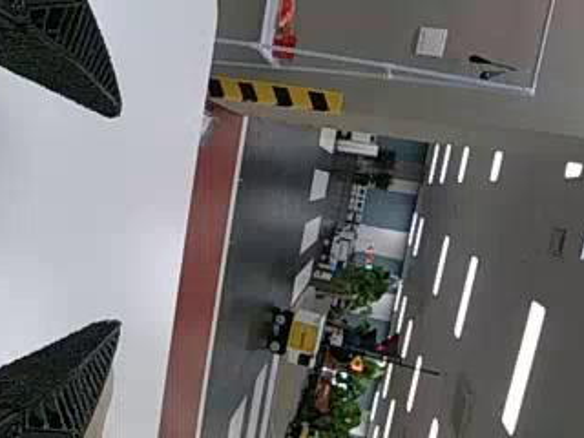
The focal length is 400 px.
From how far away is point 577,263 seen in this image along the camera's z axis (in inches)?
125.06

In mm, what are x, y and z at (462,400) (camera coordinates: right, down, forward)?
(2259, 2411, 5289)

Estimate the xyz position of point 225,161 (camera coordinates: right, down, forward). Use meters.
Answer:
(-0.483, -0.415, 2.841)

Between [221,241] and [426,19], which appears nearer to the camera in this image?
[426,19]

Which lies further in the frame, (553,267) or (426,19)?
(553,267)

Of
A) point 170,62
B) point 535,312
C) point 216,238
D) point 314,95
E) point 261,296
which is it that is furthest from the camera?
point 261,296

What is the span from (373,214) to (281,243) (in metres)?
10.00

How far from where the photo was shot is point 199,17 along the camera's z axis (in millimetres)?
466

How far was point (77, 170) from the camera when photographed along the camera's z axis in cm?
32.6

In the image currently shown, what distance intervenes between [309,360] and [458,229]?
13.202 ft

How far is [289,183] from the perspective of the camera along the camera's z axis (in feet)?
16.24

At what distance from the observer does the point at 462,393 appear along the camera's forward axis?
533.3 cm

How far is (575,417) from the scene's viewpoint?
279.7 centimetres

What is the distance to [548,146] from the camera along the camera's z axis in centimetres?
202.9

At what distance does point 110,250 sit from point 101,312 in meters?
0.07

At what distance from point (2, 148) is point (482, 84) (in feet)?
5.74

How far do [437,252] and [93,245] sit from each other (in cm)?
950.0

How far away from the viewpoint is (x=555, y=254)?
351.7cm

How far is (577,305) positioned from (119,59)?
144.24 inches

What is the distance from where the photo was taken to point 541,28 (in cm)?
175.2

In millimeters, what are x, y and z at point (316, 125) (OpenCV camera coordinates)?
(158, -611, 2575)

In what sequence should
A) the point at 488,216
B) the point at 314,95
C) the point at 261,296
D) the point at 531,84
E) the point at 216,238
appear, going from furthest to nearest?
the point at 488,216 → the point at 261,296 → the point at 216,238 → the point at 314,95 → the point at 531,84

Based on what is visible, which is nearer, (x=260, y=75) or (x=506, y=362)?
(x=260, y=75)
